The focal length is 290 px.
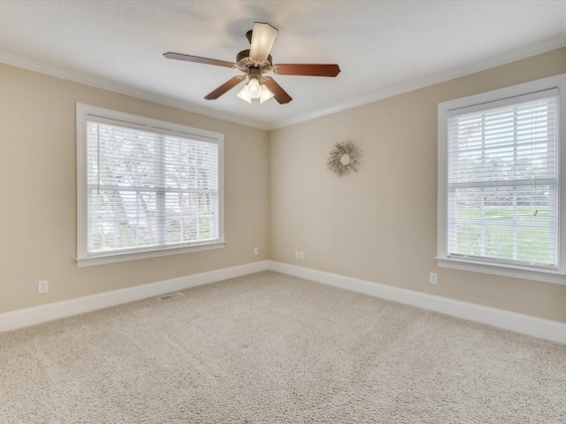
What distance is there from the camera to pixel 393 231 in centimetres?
358

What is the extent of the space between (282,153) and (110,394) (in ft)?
13.0

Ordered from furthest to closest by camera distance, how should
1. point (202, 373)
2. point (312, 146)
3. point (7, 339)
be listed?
point (312, 146) > point (7, 339) > point (202, 373)

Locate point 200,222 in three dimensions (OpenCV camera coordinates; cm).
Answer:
(-122, 16, 431)

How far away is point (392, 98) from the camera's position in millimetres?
3554

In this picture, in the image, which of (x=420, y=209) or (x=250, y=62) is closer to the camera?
(x=250, y=62)

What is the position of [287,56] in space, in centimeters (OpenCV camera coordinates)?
(4, -147, 273)

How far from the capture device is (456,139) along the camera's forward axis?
305cm

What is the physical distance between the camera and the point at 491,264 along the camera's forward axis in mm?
2821

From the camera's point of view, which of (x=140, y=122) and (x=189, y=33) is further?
(x=140, y=122)

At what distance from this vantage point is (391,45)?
100 inches

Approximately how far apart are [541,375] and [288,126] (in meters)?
4.19

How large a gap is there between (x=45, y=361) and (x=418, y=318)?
3.33 metres

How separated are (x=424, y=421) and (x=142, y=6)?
126 inches

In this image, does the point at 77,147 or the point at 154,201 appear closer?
the point at 77,147

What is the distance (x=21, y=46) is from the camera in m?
2.57

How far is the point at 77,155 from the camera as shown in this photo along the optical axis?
124 inches

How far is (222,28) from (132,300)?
316 cm

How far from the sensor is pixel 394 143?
140 inches

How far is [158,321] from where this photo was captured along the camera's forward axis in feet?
9.67

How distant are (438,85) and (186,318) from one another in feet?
12.2

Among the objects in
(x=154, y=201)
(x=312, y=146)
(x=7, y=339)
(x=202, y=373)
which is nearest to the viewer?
(x=202, y=373)

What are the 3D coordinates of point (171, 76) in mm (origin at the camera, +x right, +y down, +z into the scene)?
(-1212, -1484, 3159)
